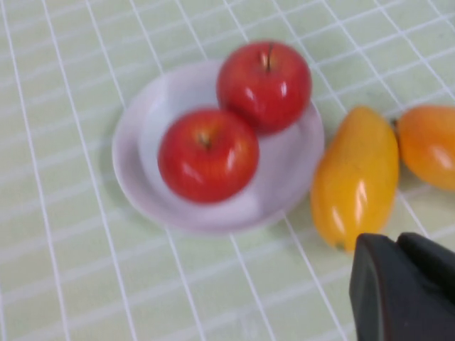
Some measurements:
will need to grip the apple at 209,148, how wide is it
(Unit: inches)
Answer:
About 3.1 in.
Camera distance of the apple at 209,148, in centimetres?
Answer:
The depth is 31.8 cm.
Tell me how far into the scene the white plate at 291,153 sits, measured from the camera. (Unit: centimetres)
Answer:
Approximately 38.9 cm.
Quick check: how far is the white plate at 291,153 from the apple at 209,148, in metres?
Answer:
About 0.102 m, straight-line.
